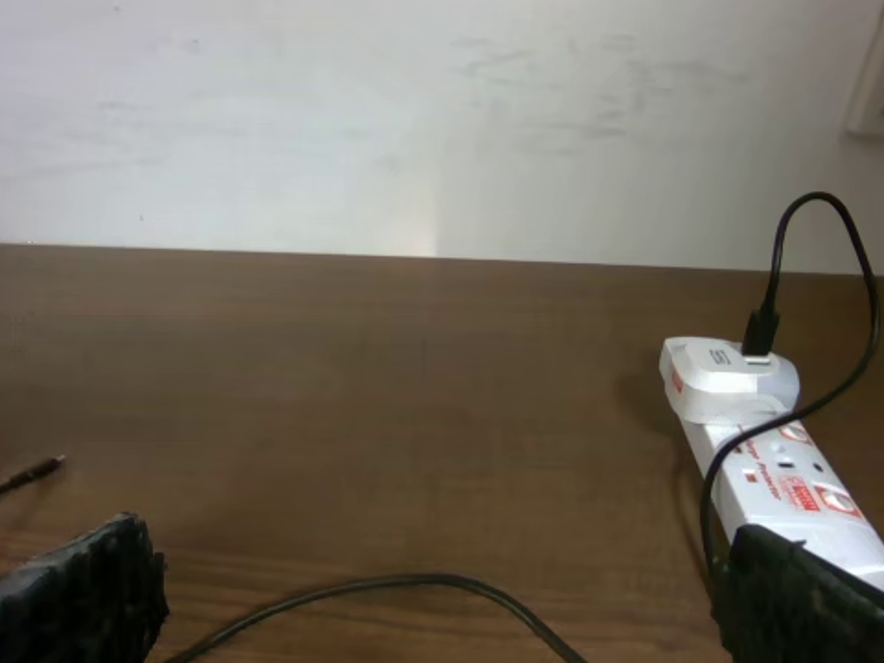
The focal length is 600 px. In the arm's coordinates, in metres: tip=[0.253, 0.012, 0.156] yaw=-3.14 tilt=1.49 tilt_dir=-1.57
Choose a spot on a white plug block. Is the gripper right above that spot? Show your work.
White plug block: at (778, 490)
Spot straight below the gripper: below the image
Error right in the image: about 0.170 m
Error up in the image: about 0.162 m
Image right, in the arm's axes = (cos(yaw), sin(yaw)) = (cos(-3.14), sin(-3.14)) = (-1.000, -0.002)
Image up, in the arm's axes = (-sin(yaw), cos(yaw)) = (0.002, -1.000)
Move = error right * image right + error up * image up = 0.170 * (-1.000, -0.002) + 0.162 * (0.002, -1.000) = (-0.170, -0.162) m
Goal = tip + move = (0.253, 0.012) + (-0.170, -0.162) = (0.083, -0.150) m
Length of the move = sqrt((-0.170)^2 + (-0.162)^2) = 0.235 m
Lined up (within 0.02 m)? 0.235 >= 0.02, so no
